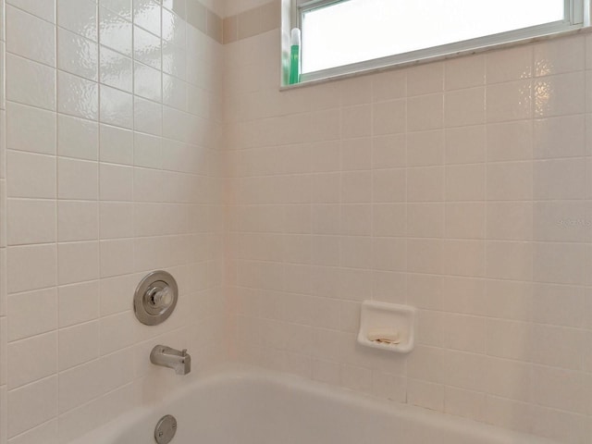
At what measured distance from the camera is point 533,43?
1054mm

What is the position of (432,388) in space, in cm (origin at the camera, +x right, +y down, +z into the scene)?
(46, 56, 120)

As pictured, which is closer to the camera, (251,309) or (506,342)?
(506,342)

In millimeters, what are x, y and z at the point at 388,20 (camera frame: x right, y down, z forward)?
(356, -778, 1368)

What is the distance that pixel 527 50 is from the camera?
41.8 inches

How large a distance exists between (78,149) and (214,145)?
607 millimetres

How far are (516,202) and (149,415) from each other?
136 cm

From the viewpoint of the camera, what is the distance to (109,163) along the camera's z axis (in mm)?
1093

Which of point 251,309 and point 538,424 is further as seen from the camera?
point 251,309

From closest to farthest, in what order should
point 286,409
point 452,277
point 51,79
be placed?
1. point 51,79
2. point 452,277
3. point 286,409

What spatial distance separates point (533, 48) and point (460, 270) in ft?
2.31

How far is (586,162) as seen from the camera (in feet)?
3.28

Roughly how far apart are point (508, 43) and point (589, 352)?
94 centimetres

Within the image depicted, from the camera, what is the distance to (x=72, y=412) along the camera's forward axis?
3.28 ft

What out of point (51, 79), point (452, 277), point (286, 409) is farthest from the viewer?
point (286, 409)

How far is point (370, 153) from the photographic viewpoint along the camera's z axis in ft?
4.20

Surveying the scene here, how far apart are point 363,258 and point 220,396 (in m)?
0.80

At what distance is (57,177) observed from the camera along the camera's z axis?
961 millimetres

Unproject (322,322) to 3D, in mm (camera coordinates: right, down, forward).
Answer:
(103, 394, 1390)

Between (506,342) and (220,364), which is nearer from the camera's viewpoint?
(506,342)

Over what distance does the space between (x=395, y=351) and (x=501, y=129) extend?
79 centimetres

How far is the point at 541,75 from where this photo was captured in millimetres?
1048

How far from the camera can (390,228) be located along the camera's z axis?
1.25 meters
